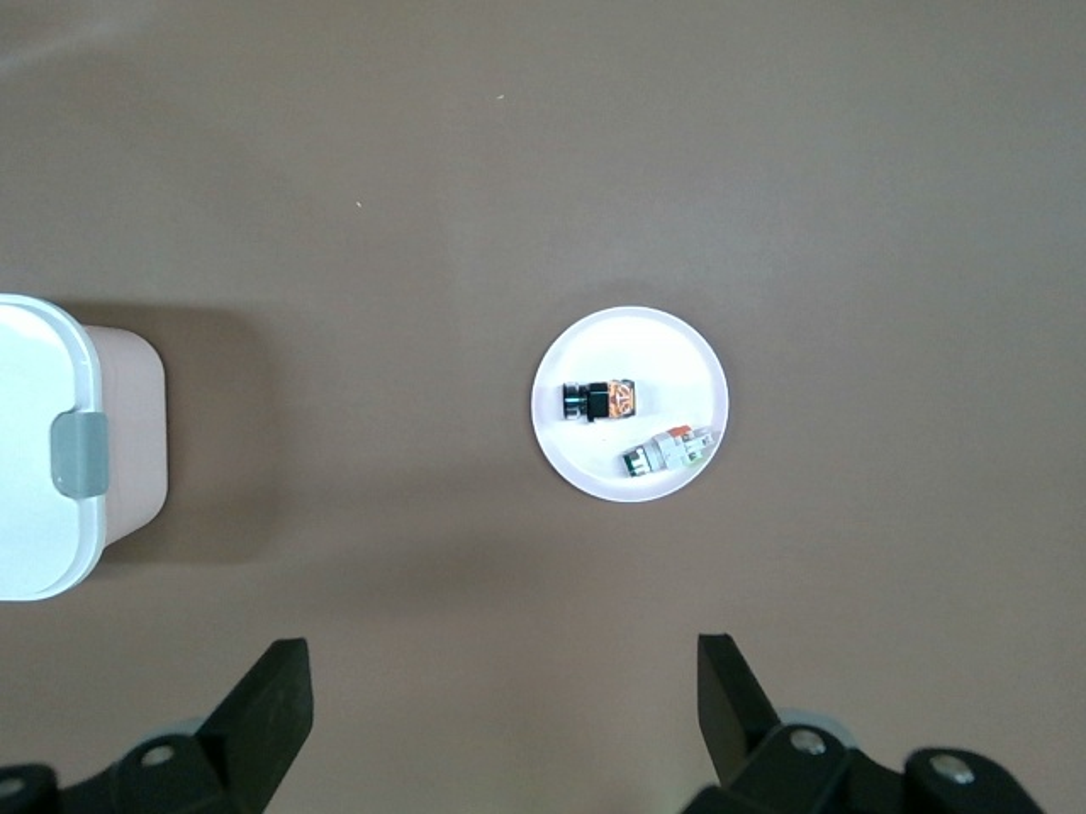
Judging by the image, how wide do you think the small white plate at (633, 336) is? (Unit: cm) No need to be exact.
19 centimeters or so.

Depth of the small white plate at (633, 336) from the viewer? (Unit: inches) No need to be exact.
25 inches, roughly.

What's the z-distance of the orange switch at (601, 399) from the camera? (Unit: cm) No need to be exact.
61 centimeters.

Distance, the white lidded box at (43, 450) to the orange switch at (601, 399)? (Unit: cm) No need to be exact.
Roughly 45 centimeters in a straight line.

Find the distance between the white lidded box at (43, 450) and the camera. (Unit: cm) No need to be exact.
I'd say 49 centimeters.

